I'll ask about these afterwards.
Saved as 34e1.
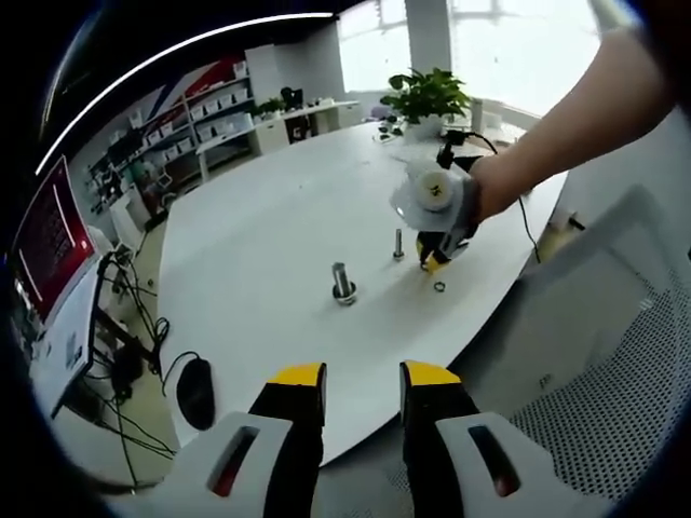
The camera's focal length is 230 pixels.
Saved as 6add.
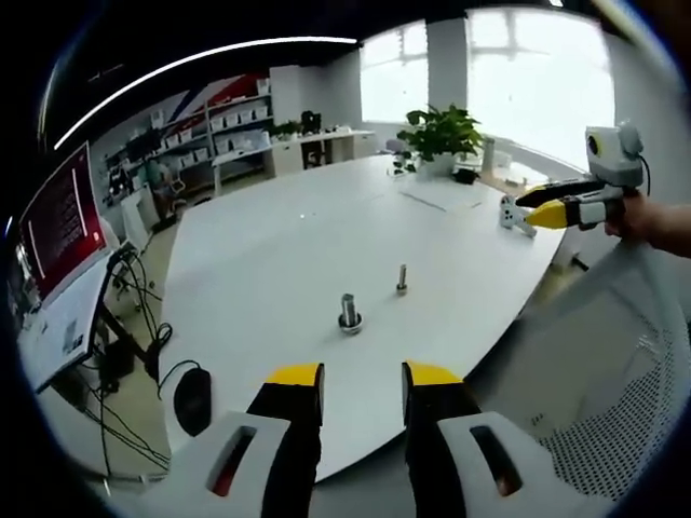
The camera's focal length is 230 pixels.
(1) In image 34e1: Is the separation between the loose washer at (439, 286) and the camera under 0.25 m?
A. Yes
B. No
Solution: B
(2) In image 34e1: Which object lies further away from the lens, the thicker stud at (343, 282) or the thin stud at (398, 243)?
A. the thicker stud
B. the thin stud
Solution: B
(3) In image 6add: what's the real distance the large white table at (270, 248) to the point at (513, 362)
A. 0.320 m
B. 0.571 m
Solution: B
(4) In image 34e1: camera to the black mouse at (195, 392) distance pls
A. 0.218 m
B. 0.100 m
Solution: A
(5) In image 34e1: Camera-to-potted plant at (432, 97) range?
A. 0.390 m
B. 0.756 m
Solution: B
